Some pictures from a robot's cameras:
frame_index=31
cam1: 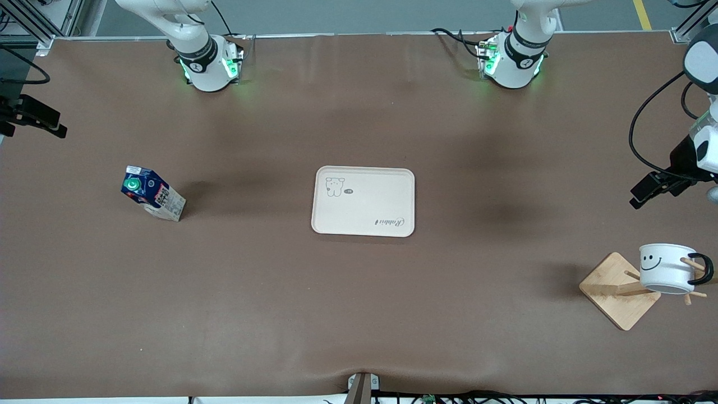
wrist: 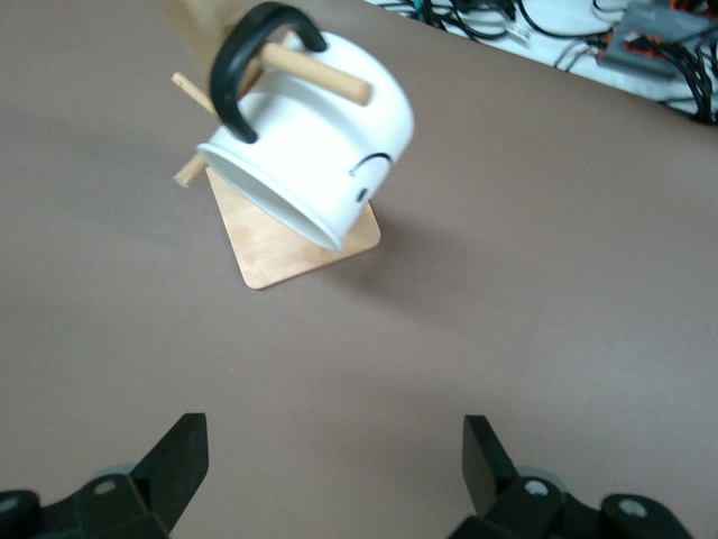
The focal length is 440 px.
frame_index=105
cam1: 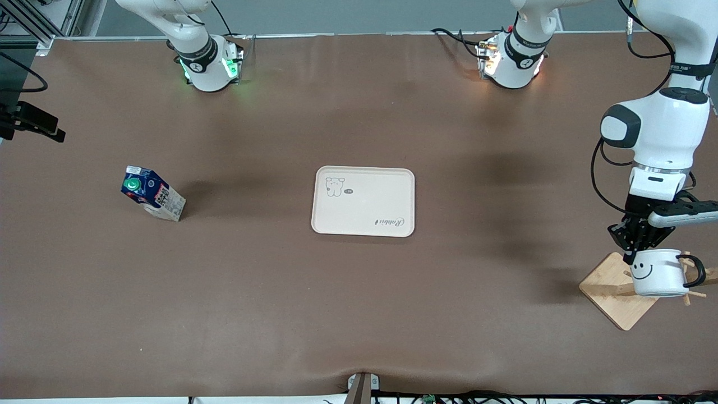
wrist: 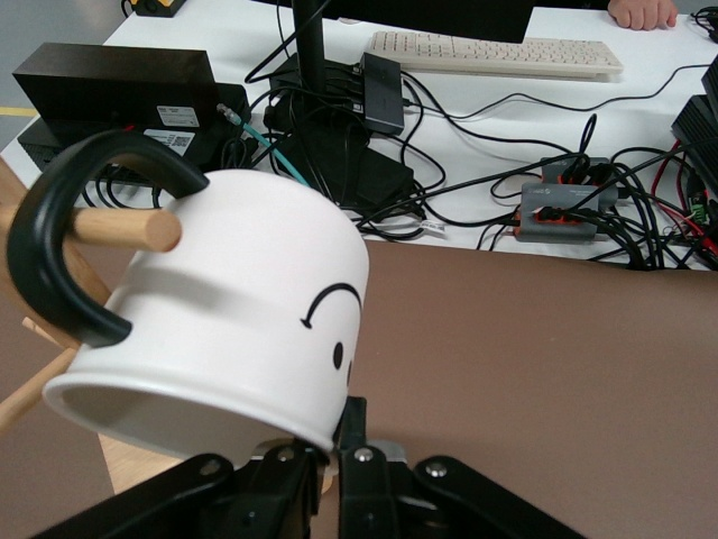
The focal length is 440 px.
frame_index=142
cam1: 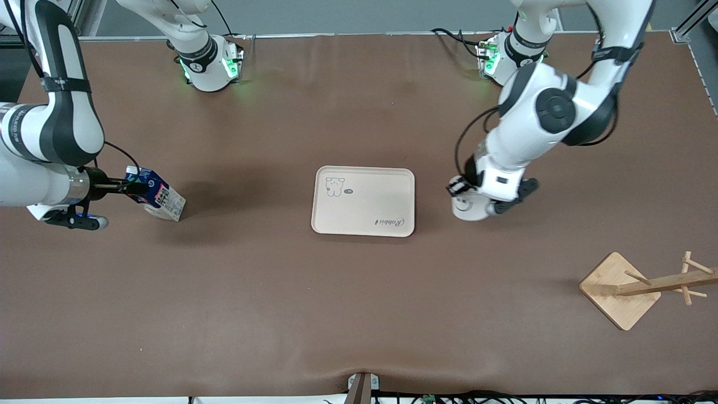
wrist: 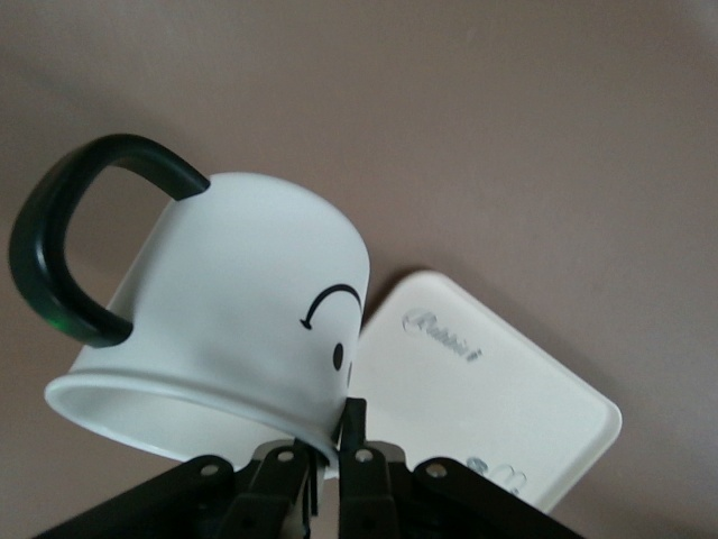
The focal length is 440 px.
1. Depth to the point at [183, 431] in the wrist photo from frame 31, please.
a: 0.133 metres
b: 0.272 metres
a
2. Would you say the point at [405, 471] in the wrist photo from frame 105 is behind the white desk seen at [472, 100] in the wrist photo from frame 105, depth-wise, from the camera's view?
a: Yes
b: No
b
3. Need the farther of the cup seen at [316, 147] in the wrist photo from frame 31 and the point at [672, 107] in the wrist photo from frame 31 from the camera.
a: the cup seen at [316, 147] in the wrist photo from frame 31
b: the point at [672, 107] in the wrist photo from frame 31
b
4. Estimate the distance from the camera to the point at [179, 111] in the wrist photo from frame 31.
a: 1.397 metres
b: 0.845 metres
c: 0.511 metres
c
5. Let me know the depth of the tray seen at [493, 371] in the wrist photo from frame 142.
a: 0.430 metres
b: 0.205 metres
a
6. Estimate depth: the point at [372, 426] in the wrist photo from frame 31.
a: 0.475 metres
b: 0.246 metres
a
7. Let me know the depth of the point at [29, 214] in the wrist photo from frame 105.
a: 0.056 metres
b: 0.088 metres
b
